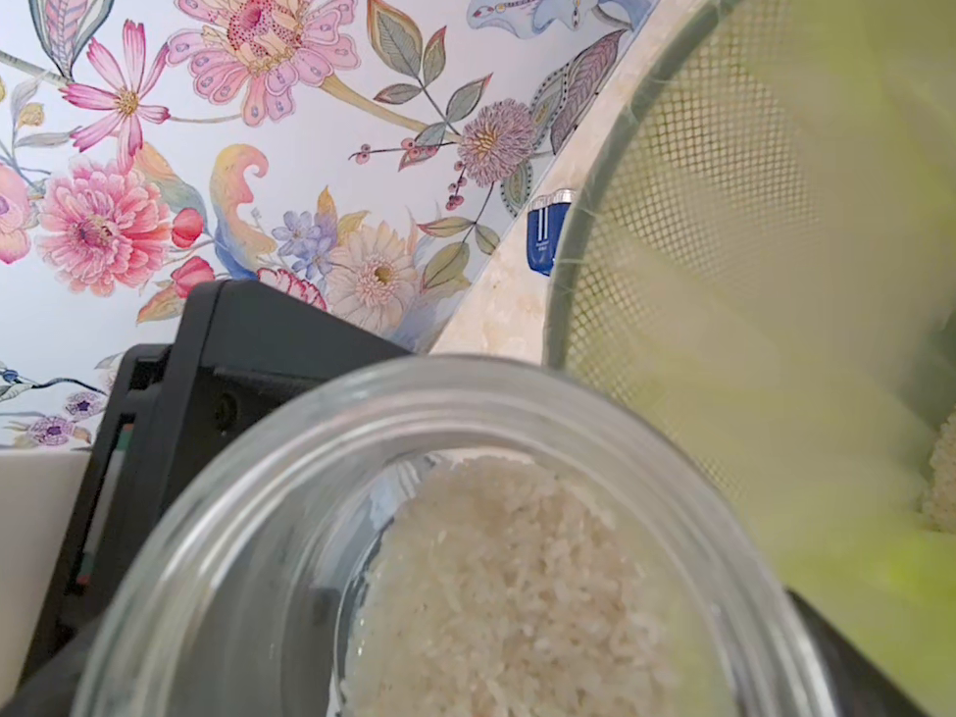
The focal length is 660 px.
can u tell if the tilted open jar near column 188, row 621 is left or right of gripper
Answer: left
